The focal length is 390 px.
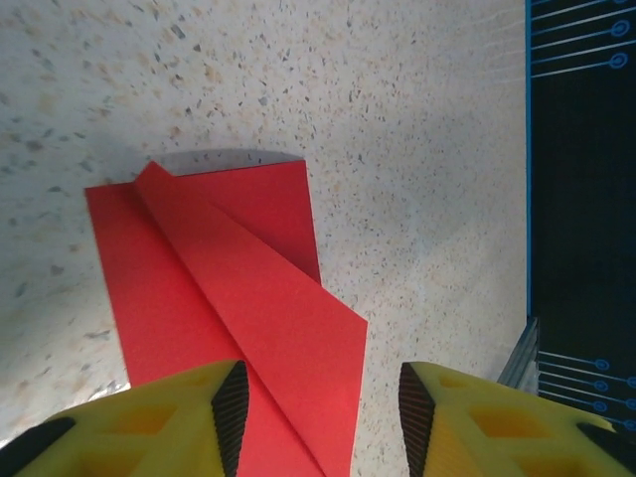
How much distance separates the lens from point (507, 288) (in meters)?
0.466

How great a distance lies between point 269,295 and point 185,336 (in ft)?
0.105

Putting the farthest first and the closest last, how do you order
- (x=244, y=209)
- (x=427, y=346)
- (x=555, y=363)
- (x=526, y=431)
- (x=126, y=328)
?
(x=555, y=363)
(x=427, y=346)
(x=244, y=209)
(x=126, y=328)
(x=526, y=431)

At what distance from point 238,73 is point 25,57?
0.068m

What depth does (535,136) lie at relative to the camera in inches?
21.98

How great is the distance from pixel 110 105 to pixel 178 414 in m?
0.090

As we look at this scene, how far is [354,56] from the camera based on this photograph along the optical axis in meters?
0.202

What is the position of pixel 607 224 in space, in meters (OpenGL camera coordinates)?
(0.403, 0.019, -0.532)

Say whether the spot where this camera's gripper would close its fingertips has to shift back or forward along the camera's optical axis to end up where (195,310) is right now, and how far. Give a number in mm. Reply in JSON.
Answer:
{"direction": "forward", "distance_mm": 42}

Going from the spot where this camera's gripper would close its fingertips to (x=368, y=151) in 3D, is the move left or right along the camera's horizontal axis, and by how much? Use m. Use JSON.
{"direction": "right", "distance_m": 0.027}

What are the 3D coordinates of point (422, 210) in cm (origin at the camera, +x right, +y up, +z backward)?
(7.5, 2.0, -27.5)

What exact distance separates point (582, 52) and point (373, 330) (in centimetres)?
51.0

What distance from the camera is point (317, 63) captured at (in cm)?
18.0

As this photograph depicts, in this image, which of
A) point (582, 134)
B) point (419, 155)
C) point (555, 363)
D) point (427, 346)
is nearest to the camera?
point (419, 155)

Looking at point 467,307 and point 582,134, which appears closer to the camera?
point 467,307

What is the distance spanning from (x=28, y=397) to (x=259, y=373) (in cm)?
7.6

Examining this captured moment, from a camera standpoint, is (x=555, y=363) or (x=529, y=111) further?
(x=555, y=363)

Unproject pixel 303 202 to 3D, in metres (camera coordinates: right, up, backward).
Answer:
(-0.007, 0.016, -0.177)

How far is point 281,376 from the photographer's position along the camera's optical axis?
6.12 inches

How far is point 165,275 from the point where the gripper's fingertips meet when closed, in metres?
0.065

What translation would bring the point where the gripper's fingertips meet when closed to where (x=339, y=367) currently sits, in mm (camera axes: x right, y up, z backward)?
(8, -19, -68)

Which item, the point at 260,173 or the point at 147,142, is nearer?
the point at 147,142

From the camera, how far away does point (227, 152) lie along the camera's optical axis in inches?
5.67

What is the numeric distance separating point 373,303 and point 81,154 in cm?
17.0

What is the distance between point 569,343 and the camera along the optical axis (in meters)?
0.602

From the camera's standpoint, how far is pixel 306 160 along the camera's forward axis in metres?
0.178

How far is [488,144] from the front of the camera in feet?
1.255
